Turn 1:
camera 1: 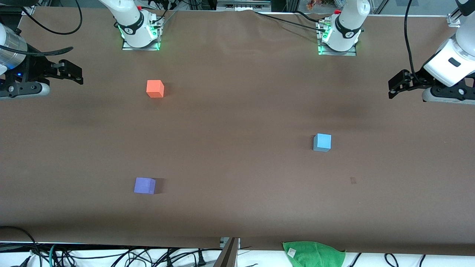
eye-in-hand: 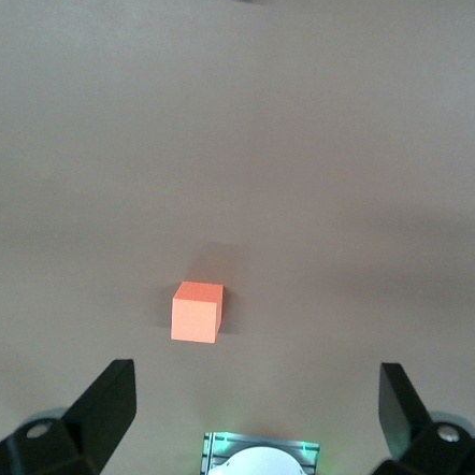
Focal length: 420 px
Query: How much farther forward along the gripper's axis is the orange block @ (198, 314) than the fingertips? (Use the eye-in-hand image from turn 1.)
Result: ~0.386 m
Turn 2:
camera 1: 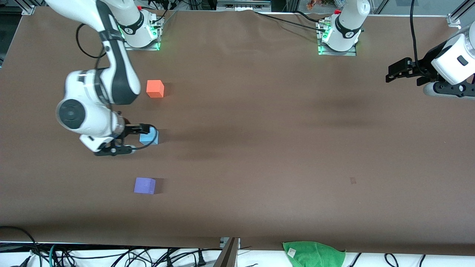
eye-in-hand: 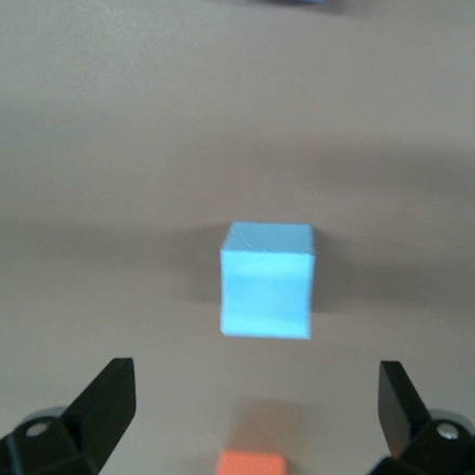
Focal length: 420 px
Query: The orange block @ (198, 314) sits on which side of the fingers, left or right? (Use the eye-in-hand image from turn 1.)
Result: Left
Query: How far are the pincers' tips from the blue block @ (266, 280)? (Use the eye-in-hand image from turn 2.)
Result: ~0.105 m
